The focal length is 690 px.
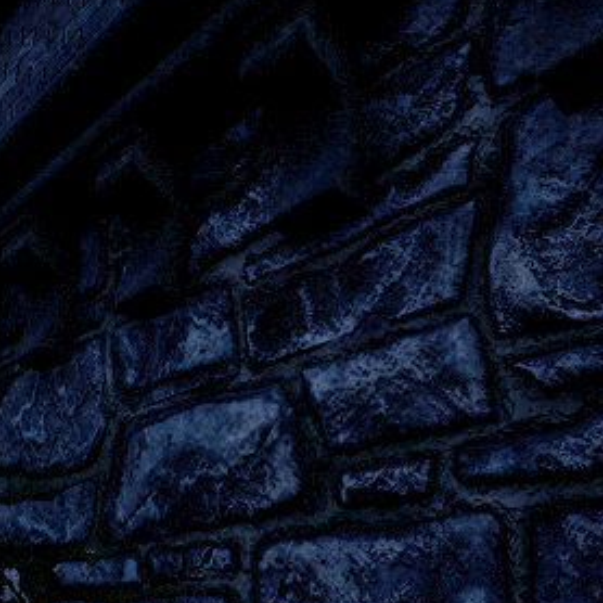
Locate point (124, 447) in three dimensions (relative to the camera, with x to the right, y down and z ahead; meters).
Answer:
(-0.87, 0.72, 3.27)

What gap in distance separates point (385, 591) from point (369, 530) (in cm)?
20

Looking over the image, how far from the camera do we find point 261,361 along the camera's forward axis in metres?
2.88

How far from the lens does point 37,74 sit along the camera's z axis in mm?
4188

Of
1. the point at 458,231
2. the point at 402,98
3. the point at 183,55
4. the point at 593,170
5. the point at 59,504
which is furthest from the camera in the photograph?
the point at 59,504

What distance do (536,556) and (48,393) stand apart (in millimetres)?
2903

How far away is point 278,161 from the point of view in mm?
3253

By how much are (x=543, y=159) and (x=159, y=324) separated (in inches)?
71.3

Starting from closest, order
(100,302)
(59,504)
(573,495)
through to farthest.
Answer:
1. (573,495)
2. (59,504)
3. (100,302)

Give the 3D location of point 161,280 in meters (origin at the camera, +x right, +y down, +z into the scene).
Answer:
(-0.67, -0.09, 3.25)

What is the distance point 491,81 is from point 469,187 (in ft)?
1.23

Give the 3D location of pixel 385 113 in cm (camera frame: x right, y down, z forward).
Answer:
(28, -68, 293)

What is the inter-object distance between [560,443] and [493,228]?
734 mm

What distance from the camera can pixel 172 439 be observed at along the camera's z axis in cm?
307

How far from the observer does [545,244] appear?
2.31 m

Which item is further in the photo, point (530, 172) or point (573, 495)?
point (530, 172)

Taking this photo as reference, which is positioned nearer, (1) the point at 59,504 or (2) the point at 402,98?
(2) the point at 402,98

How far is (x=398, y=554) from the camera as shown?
7.22ft

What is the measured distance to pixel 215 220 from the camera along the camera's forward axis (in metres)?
3.41

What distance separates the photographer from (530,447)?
2092 millimetres

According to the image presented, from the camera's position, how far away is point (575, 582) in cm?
188

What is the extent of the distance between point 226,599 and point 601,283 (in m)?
1.64

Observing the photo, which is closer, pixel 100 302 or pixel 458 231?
pixel 458 231
